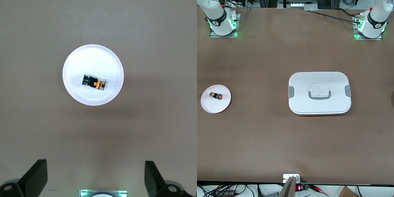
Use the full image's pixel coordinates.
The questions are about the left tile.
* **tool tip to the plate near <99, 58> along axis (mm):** 361
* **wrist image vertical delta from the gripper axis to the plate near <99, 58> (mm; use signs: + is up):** 157
